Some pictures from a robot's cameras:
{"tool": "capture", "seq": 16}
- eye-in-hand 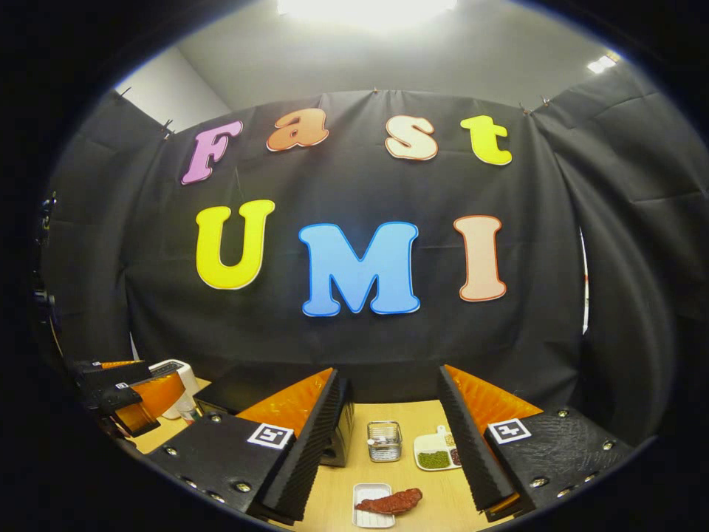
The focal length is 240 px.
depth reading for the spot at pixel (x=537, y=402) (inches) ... 19.0
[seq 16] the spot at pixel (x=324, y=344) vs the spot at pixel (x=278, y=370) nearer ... spot at pixel (x=278, y=370)
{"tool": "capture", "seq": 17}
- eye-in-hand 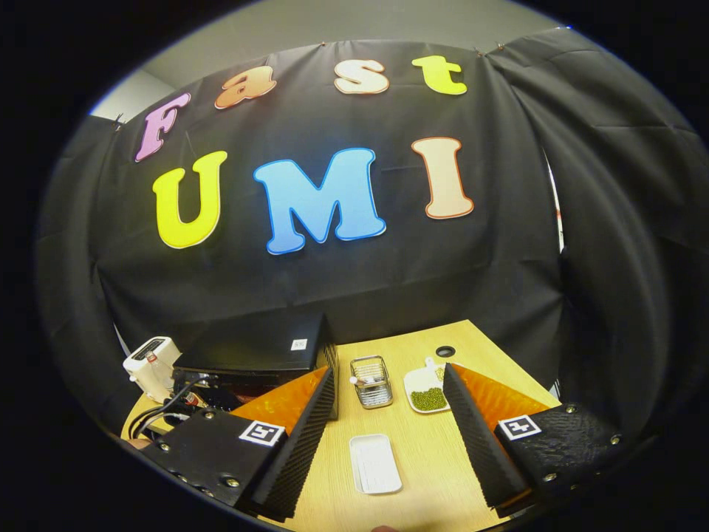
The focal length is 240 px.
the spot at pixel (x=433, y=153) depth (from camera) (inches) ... 23.7
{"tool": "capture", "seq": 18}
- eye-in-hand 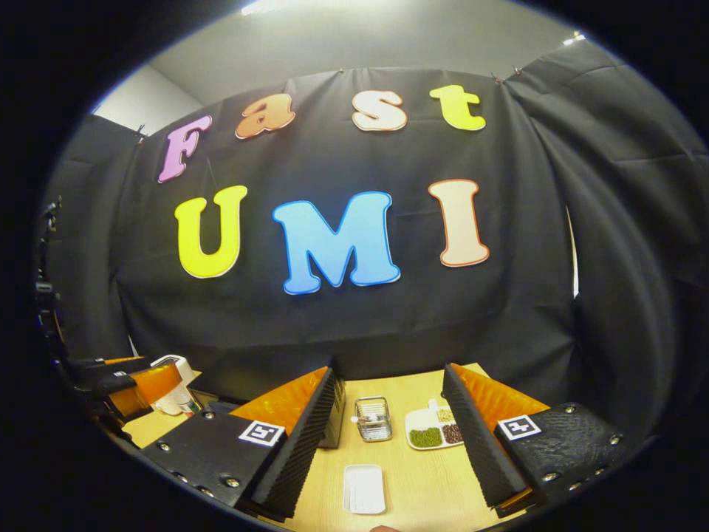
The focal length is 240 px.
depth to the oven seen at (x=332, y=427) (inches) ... 14.9
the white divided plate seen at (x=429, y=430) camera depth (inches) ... 14.6
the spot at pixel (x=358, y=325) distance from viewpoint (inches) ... 26.2
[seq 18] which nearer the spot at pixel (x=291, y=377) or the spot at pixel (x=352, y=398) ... spot at pixel (x=291, y=377)
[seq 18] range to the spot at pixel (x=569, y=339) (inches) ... 20.0
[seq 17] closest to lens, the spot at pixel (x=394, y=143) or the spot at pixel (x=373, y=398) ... spot at pixel (x=373, y=398)
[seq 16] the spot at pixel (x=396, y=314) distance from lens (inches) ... 25.6
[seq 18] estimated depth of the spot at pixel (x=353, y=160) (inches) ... 25.3
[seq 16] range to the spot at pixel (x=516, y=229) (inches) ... 24.8
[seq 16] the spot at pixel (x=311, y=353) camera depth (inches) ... 25.9
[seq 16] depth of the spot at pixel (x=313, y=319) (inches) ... 26.2
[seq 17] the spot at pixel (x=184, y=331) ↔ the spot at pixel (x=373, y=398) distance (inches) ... 26.4
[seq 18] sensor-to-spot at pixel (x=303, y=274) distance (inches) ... 26.2
